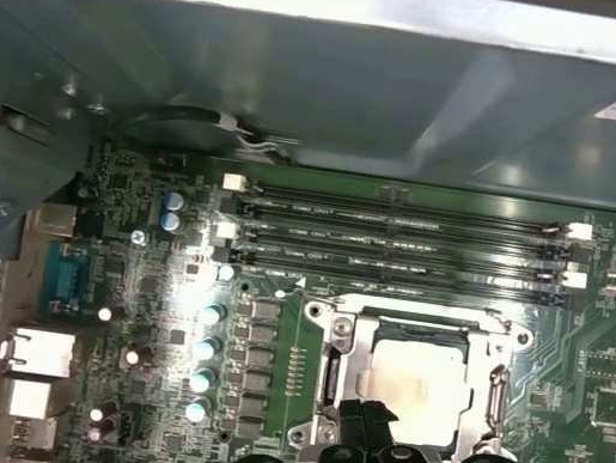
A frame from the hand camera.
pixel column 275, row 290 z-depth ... 21.2 cm
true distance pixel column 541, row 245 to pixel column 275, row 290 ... 12.0 cm
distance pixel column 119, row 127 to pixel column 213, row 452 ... 14.1 cm
